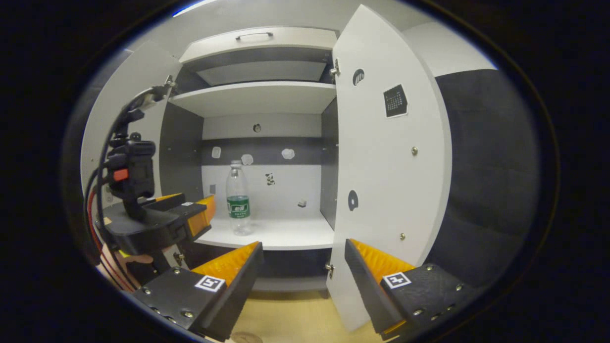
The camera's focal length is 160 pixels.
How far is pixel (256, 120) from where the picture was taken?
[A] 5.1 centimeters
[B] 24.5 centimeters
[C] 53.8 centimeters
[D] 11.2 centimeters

C

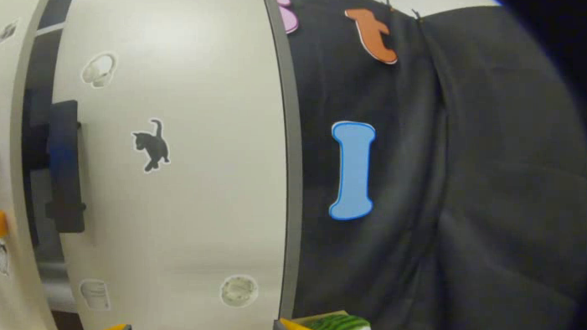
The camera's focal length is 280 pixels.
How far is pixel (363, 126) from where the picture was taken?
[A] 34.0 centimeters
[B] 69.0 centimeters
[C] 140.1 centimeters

B

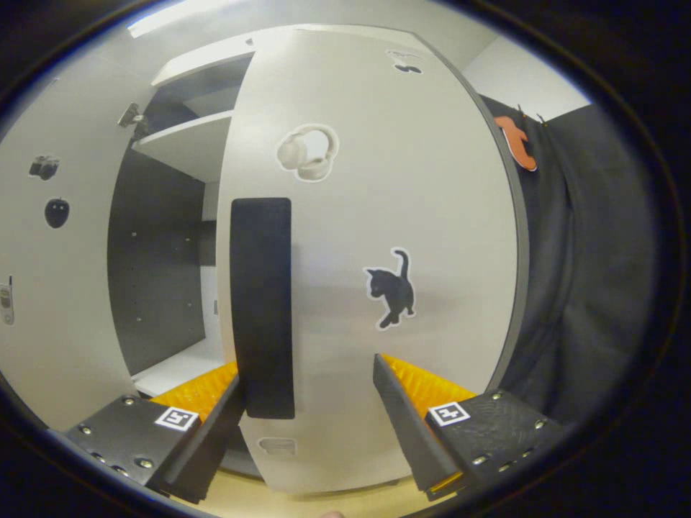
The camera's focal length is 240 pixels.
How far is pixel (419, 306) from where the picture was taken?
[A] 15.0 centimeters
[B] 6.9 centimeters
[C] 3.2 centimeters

A

